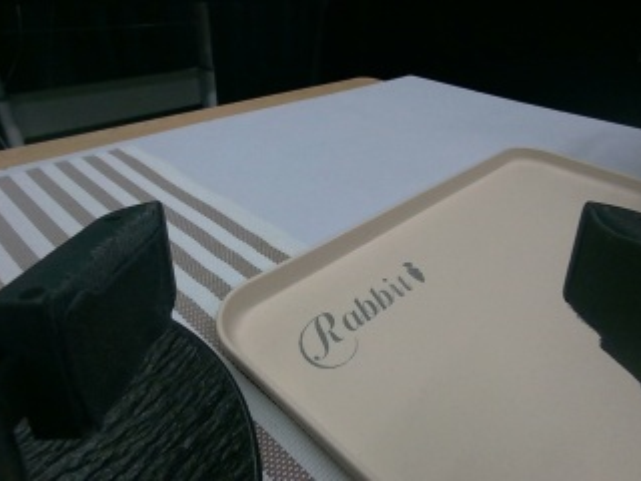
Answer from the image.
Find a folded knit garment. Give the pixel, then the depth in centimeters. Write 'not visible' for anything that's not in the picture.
not visible
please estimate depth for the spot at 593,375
Approximately 21 cm.
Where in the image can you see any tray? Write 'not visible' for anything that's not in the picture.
475,331
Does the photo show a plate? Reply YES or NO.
YES.
